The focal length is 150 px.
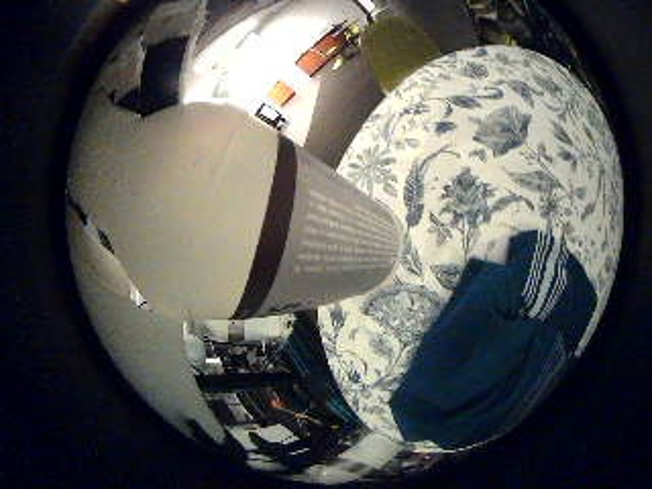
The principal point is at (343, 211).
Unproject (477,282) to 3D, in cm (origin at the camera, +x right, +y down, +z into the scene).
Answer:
(13.5, 7.8, 11.4)

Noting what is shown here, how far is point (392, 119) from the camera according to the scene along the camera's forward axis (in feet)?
0.938

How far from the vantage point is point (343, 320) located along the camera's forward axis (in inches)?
8.23

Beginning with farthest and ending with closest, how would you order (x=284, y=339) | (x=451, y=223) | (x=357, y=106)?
1. (x=357, y=106)
2. (x=284, y=339)
3. (x=451, y=223)

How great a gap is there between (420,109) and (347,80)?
3172 mm

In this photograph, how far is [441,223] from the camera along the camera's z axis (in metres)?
0.177

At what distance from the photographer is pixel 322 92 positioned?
9.734 feet

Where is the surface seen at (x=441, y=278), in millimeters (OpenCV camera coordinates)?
(114, 87, 154)

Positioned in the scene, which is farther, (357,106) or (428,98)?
(357,106)

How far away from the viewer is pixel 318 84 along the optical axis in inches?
128.47

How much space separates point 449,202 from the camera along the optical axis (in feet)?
0.583

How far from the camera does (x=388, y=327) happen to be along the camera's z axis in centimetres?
16.8

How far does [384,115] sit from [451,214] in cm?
25.6

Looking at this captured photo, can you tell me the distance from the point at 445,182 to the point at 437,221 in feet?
0.185

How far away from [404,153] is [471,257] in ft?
0.615

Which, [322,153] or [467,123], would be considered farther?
[322,153]

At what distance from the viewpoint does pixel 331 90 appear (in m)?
2.742

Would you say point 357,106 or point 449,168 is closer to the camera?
point 449,168

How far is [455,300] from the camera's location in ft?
0.409

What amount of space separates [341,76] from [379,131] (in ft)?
11.649

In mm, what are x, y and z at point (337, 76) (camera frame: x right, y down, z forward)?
(-197, -2928, 2821)

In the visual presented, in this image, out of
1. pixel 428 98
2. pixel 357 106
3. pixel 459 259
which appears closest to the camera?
pixel 459 259

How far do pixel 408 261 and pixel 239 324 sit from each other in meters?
0.420
